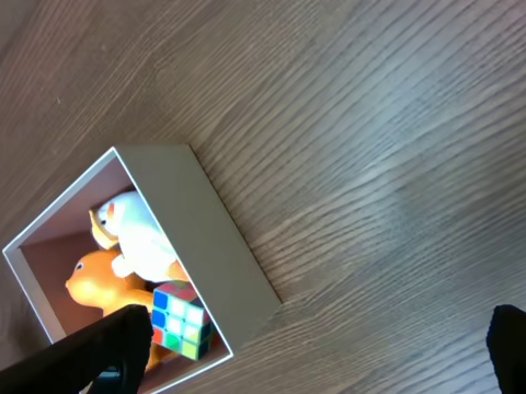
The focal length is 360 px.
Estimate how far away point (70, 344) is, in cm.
7.0
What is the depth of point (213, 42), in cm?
33.8
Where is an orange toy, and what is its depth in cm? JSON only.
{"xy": [106, 291], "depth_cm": 35.4}
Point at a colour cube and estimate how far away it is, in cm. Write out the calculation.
Pixel: (182, 326)
Edge pixels: (182, 282), (182, 355)
Size in pixels = 355 - 282 = 73 px
Real size ≈ 6.5 cm
Distance from the camera = focal length × real size / size in pixels = 360 × 6.5 / 73 = 32.1 cm
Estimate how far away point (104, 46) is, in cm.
38.3
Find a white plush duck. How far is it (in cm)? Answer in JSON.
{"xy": [124, 224], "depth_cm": 31.6}
